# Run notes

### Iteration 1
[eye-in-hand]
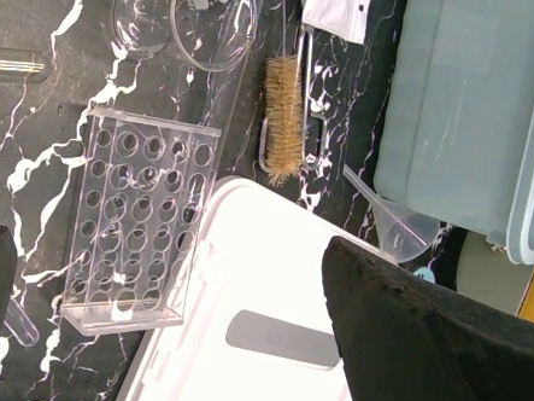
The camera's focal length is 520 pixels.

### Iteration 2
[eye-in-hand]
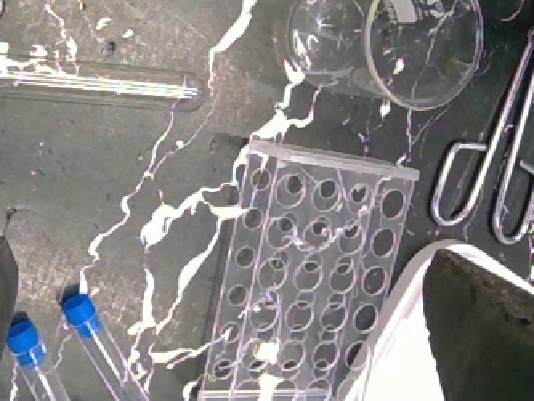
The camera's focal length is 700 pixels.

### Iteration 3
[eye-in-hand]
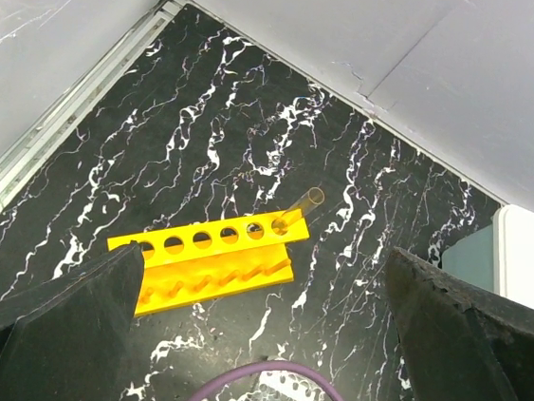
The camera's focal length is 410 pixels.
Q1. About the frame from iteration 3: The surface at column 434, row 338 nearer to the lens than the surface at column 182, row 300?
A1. Yes

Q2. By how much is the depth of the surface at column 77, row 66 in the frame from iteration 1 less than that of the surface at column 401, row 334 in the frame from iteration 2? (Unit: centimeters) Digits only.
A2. 9.2

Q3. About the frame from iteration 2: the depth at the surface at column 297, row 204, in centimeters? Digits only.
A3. 34.2

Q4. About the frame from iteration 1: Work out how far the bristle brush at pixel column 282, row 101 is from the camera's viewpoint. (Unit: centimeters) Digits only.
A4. 39.1

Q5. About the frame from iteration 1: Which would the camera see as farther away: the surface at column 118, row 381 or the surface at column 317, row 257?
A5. surface at column 317, row 257

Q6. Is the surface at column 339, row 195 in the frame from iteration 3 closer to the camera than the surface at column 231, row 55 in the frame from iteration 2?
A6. No

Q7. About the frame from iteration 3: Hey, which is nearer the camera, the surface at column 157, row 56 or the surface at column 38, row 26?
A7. surface at column 38, row 26

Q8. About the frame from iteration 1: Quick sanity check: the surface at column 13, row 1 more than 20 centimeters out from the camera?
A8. Yes

